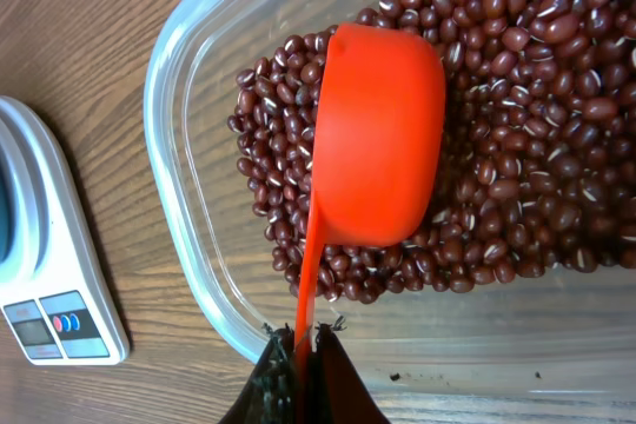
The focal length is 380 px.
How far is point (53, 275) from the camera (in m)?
0.279
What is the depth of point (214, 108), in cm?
20.4
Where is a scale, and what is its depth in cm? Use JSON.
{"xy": [47, 282], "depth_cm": 28.7}
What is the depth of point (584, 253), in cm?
9.7
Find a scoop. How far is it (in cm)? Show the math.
Position in the image: (379, 123)
Edges: (311, 197), (424, 212)
Apparent size = √((424 - 311)² + (212 - 197)²) = 114 px
Physical size ≈ 3.0 cm
Depth = focal length × physical size / apparent size = 380 × 3.0 / 114 = 10.0 cm
